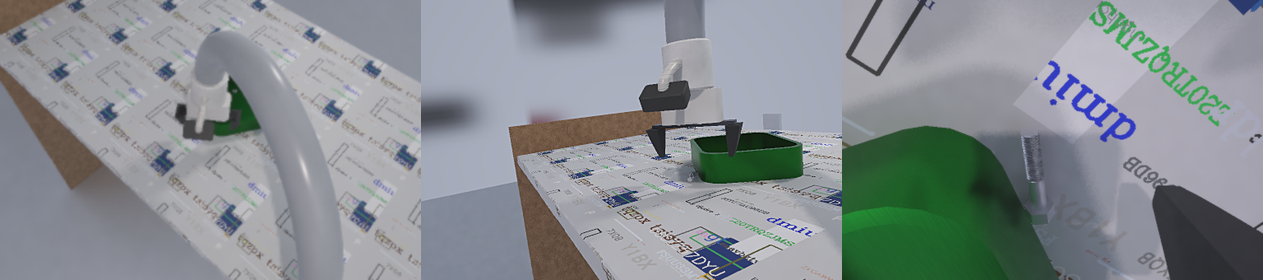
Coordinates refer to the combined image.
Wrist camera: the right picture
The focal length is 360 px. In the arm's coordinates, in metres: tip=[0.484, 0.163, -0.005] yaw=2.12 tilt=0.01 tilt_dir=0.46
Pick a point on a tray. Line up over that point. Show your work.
Tray: at (917, 258)
Spot straight below the gripper: (999, 116)
Error right in the picture: about -0.045 m
Error up in the picture: about -0.089 m
Picture right, in the arm's axes = (cos(yaw), sin(yaw)) = (cos(2.12), sin(2.12)) = (-0.522, 0.853)
Picture up, in the arm's axes = (-sin(yaw), cos(yaw)) = (-0.853, -0.522)
Move = error right * picture right + error up * picture up = -0.045 * (-0.522, 0.853) + (-0.089) * (-0.853, -0.522) = (0.099, 0.008) m
New position = tip + move = (0.484, 0.163) + (0.099, 0.008) = (0.583, 0.171) m
Length of the move = sqrt(0.099^2 + 0.008^2) = 0.099 m
Lined up to begin with (within 0.02 m)? 0.099 >= 0.02, so no
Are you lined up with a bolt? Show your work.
Bolt: at (1035, 178)
Spot straight below the gripper: (999, 116)
Error right in the picture: about 0.016 m
Error up in the picture: about -0.025 m
Picture right, in the arm's axes = (cos(yaw), sin(yaw)) = (cos(2.12), sin(2.12)) = (-0.522, 0.853)
Picture up, in the arm's axes = (-sin(yaw), cos(yaw)) = (-0.853, -0.522)
Move = error right * picture right + error up * picture up = 0.016 * (-0.522, 0.853) + (-0.025) * (-0.853, -0.522) = (0.013, 0.027) m
New position = tip + move = (0.484, 0.163) + (0.013, 0.027) = (0.497, 0.190) m
Length of the move = sqrt(0.013^2 + 0.027^2) = 0.030 m
Lined up (within 0.02 m)? 0.030 >= 0.02, so no
